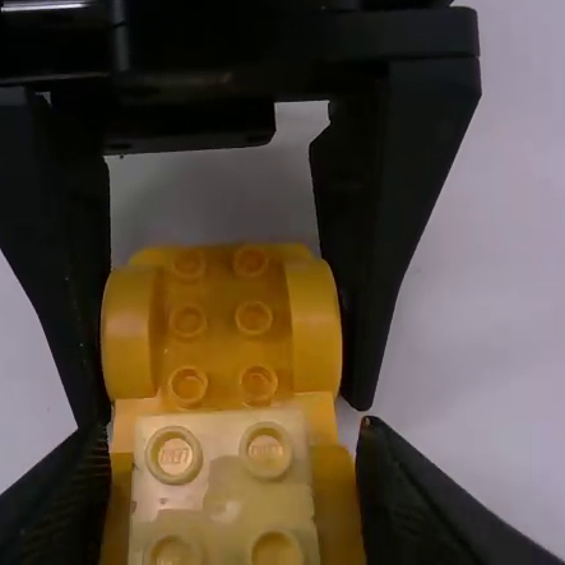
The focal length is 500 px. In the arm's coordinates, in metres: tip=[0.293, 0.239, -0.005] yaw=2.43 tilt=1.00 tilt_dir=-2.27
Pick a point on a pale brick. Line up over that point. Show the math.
Pale brick: at (222, 489)
Going straight down, the gripper lands at: (230, 448)
Gap right in the image ≈ -0.001 m
Gap up in the image ≈ -0.008 m
Image right, in the arm's axes = (cos(yaw), sin(yaw)) = (cos(2.43), sin(2.43)) = (-0.757, 0.653)
Image up, in the arm's axes = (-sin(yaw), cos(yaw)) = (-0.653, -0.757)
Move = gap right · image right + gap up · image up = -0.001 · (-0.757, 0.653) + (-0.008) · (-0.653, -0.757) = (0.006, 0.005) m
Target = tip + move = (0.293, 0.239) + (0.006, 0.005) = (0.299, 0.244) m
Length of the move = √(0.006² + 0.005²) = 0.008 m
Lined up to begin with (within 0.02 m)? 0.008 < 0.02, so yes
